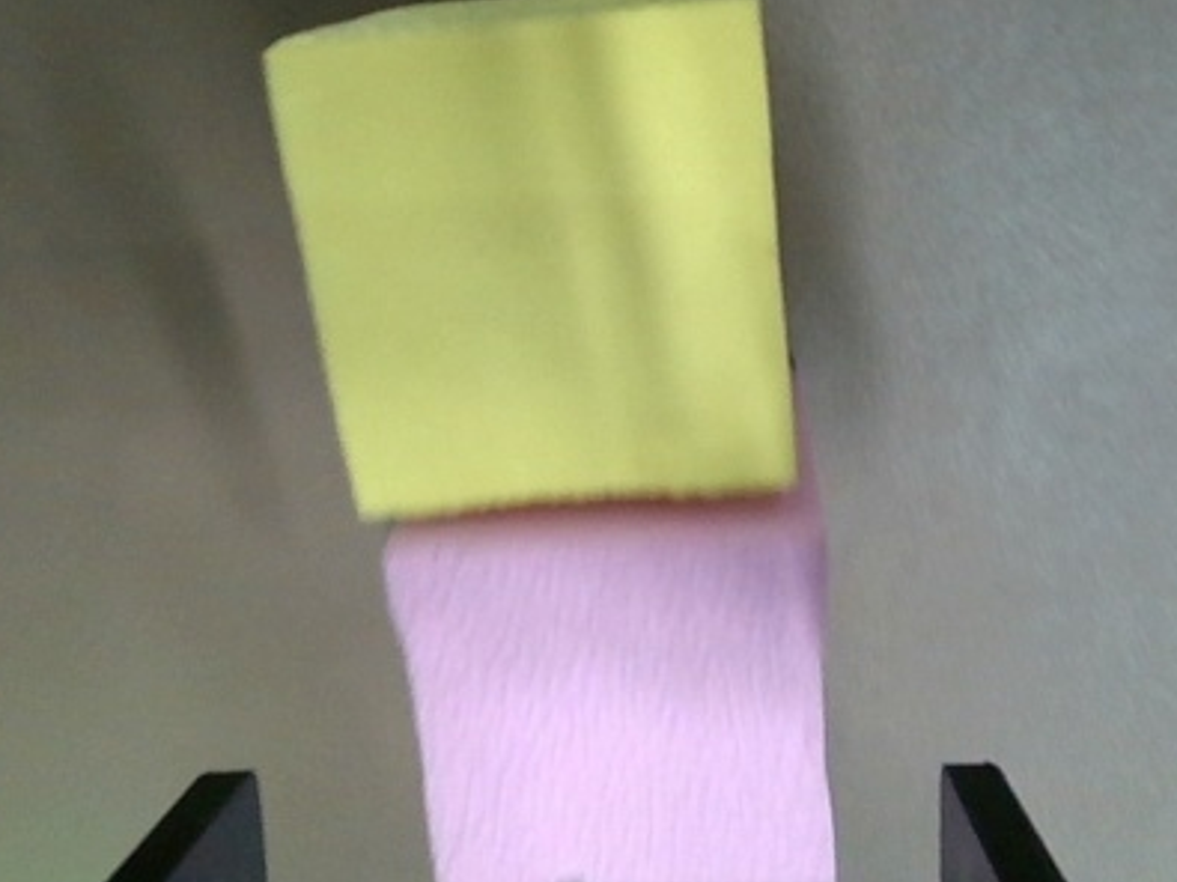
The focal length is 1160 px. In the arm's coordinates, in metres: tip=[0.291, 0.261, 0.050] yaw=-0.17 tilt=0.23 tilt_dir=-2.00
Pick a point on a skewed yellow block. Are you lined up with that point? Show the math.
Skewed yellow block: pixel (531, 177)
Spot straight below the gripper: (604, 781)
Offset right in the image ≈ -0.006 m
Offset up in the image ≈ 0.087 m
Image right, in the arm's axes = (cos(yaw), sin(yaw)) = (cos(-0.17), sin(-0.17)) = (0.986, -0.169)
Image up, in the arm's axes = (-sin(yaw), cos(yaw)) = (0.169, 0.986)
Move = offset right × image right + offset up × image up = -0.006 × (0.986, -0.169) + 0.087 × (0.169, 0.986) = (0.009, 0.087) m
New position = tip + move = (0.291, 0.261) + (0.009, 0.087) = (0.300, 0.348) m
Distance to move = √(0.009² + 0.087²) = 0.087 m
Lined up (within 0.02 m)? 0.087 ≥ 0.02, so no
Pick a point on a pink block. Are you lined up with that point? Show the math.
Pink block: pixel (609, 657)
Spot straight below the gripper: (604, 781)
Offset right in the image ≈ 0.002 m
Offset up in the image ≈ 0.024 m
Image right, in the arm's axes = (cos(yaw), sin(yaw)) = (cos(-0.17), sin(-0.17)) = (0.986, -0.169)
Image up, in the arm's axes = (-sin(yaw), cos(yaw)) = (0.169, 0.986)
Move = offset right × image right + offset up × image up = 0.002 × (0.986, -0.169) + 0.024 × (0.169, 0.986) = (0.006, 0.023) m
New position = tip + move = (0.291, 0.261) + (0.006, 0.023) = (0.297, 0.284) m
Distance to move = √(0.006² + 0.023²) = 0.024 m
Lined up (within 0.02 m)? 0.024 ≥ 0.02, so no
